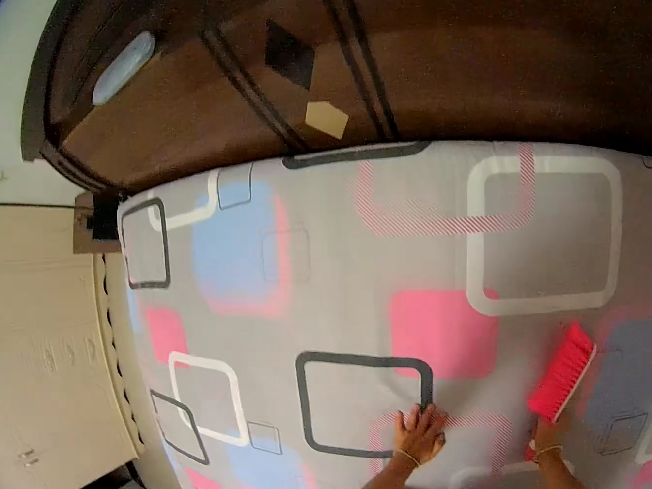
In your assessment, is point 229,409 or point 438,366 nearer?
point 438,366

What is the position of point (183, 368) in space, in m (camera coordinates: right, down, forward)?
(-0.416, 0.333, 0.735)

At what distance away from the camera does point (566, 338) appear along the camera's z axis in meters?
0.365

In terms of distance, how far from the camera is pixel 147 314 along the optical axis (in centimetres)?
80.9

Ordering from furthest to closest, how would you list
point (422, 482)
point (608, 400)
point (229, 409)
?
point (229, 409) → point (422, 482) → point (608, 400)

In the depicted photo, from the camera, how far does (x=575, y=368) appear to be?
348 millimetres

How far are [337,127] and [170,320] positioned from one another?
66.7 centimetres

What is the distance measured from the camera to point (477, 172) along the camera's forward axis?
1.399 ft

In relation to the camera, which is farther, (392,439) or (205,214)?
(205,214)

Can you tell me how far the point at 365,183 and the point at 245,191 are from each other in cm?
25.2

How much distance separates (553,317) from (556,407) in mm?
178

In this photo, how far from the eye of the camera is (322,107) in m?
0.453

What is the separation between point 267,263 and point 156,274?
1.350ft

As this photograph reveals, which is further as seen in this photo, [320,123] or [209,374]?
[209,374]

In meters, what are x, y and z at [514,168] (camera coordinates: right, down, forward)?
(0.292, -0.127, 0.401)

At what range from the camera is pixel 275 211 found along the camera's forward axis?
1.928 feet

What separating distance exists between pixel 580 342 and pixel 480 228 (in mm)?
269

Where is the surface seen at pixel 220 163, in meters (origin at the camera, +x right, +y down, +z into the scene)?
(-0.236, -0.177, 0.619)

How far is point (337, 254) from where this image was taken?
0.544 m

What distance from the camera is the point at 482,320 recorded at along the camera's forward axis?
444mm

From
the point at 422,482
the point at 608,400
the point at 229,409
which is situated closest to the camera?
the point at 608,400

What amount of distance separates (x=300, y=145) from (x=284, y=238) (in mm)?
179

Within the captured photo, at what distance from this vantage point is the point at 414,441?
50.2 cm
